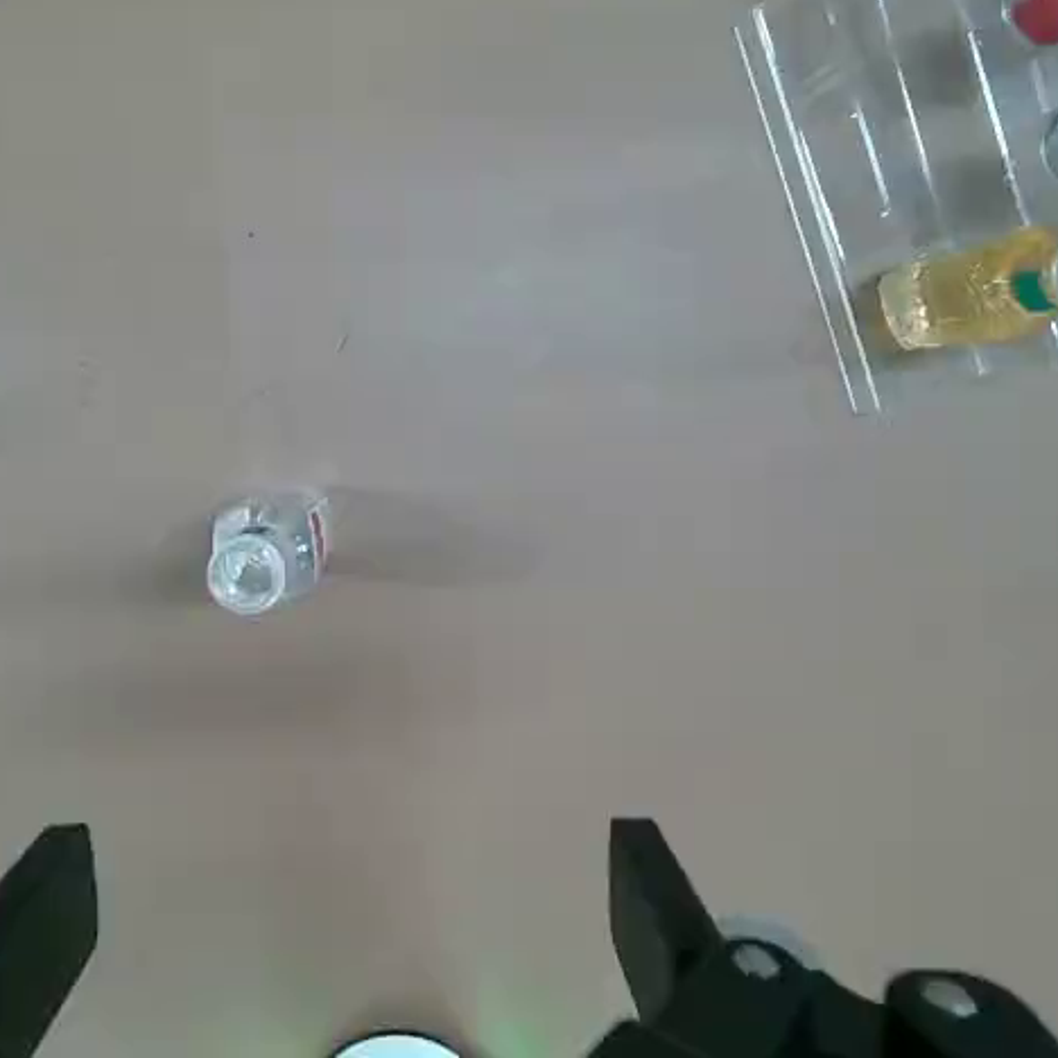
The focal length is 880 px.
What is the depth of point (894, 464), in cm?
64.6
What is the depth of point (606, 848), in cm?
69.0
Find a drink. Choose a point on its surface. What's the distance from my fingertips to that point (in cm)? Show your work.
Where the fingertips would meet: at (359, 826), depth ≈ 15.6 cm
Drink: at (1000, 290), depth ≈ 51.8 cm
Forward = object depth - fingertip depth = 51.8 - 15.6 = 36.2 cm
Right of the fingertips ≈ 36.2 cm
Down from the fingertips ≈ -19.1 cm
Distance = √(forward² + right² + down²) = √(36.2² + 36.2² + (-19.1)²) = 54.6 cm
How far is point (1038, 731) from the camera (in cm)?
67.2
